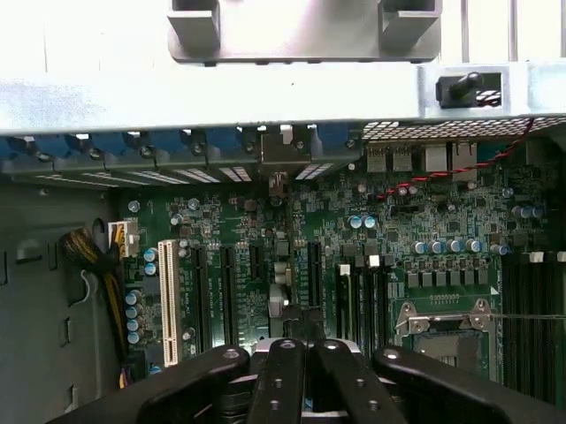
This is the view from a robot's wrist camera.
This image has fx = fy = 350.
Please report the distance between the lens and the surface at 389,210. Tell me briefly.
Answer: That's 9.9in.
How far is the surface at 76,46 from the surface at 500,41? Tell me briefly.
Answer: Straight line: 13.0in.
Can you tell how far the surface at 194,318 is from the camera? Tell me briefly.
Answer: Around 9.7in.
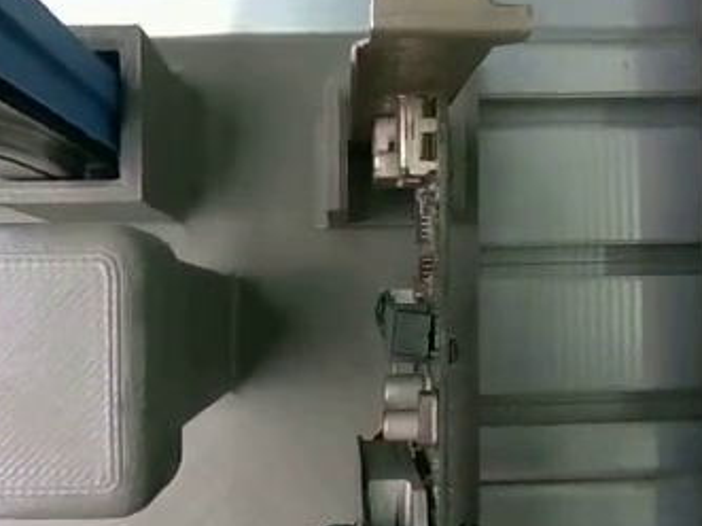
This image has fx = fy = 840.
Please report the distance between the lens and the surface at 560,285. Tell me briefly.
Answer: That's 8.8in.
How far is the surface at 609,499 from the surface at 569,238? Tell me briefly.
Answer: Straight line: 2.8in.
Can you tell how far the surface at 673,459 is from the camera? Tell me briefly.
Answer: Around 8.7in.
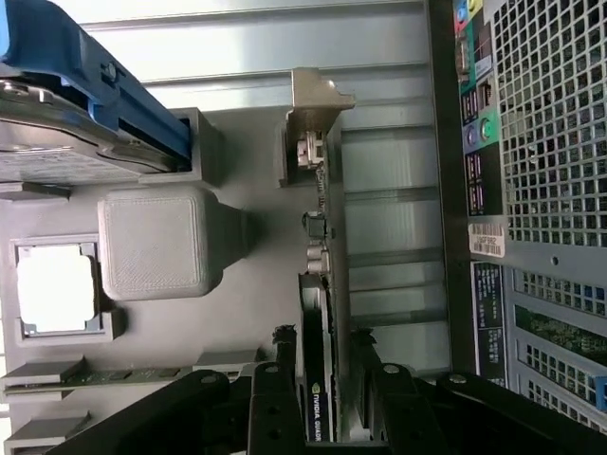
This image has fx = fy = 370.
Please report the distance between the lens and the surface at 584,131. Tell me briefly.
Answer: That's 5.2in.
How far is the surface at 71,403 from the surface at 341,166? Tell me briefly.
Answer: Straight line: 8.9in.
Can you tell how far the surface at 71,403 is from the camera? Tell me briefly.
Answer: Around 9.2in.
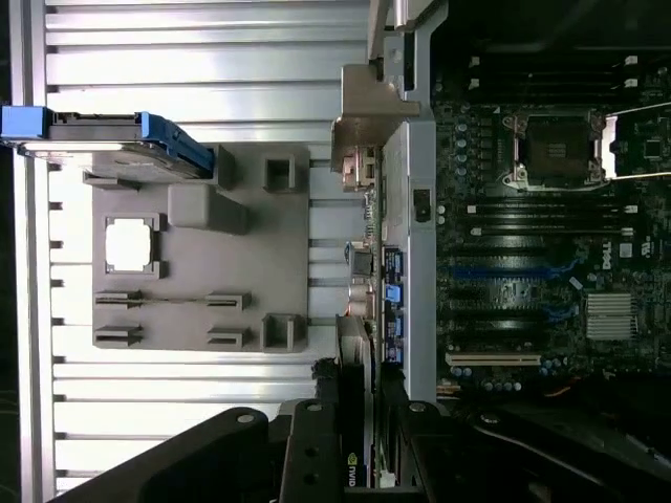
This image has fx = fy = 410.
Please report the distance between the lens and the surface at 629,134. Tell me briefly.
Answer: That's 15.3in.
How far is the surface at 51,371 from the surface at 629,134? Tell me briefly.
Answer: Straight line: 24.6in.
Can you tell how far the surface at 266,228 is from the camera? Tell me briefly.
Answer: Around 16.2in.
